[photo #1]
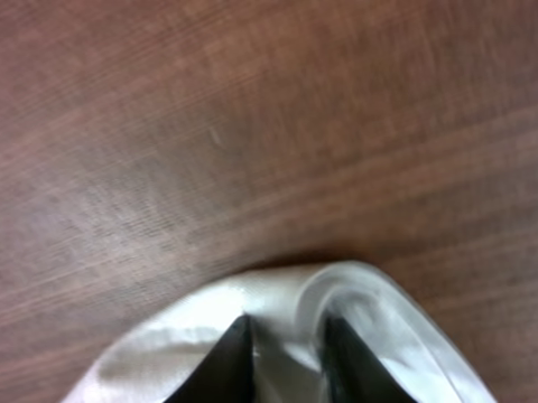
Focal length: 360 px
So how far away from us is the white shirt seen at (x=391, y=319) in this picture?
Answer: approximately 9.6 centimeters
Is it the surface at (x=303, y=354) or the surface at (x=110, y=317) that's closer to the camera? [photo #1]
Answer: the surface at (x=303, y=354)
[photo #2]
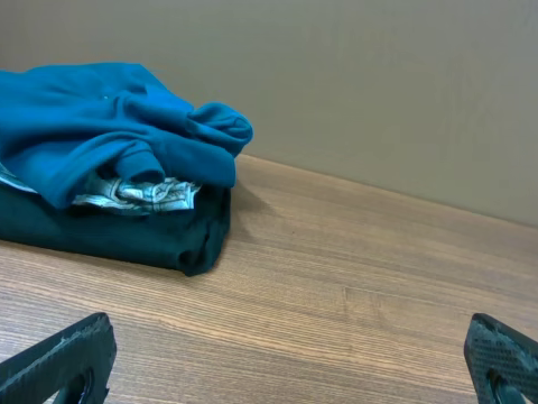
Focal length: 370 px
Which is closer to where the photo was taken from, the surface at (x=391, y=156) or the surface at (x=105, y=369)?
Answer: the surface at (x=105, y=369)
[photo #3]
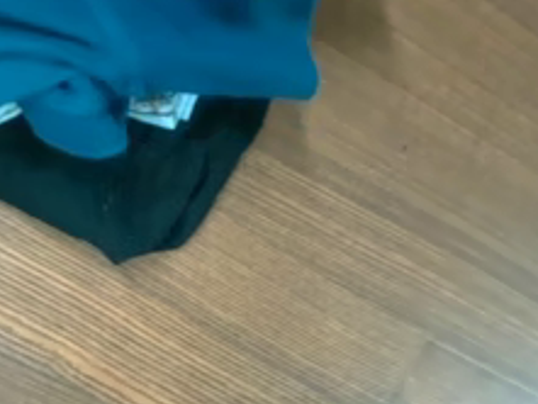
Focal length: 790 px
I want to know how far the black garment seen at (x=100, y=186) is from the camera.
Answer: approximately 32.8 centimeters
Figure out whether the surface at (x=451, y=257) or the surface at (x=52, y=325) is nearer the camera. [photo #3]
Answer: the surface at (x=52, y=325)
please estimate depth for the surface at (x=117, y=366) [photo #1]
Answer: approximately 12.1 centimeters
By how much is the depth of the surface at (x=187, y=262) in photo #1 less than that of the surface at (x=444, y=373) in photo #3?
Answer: 31.4 centimeters
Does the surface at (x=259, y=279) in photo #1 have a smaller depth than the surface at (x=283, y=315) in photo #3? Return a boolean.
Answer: true
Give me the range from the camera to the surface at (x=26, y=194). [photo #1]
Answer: approximately 12.2 centimeters
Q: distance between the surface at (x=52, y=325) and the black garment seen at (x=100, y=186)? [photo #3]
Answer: approximately 7.3 centimeters
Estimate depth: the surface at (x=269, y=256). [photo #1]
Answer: approximately 10.4 centimeters
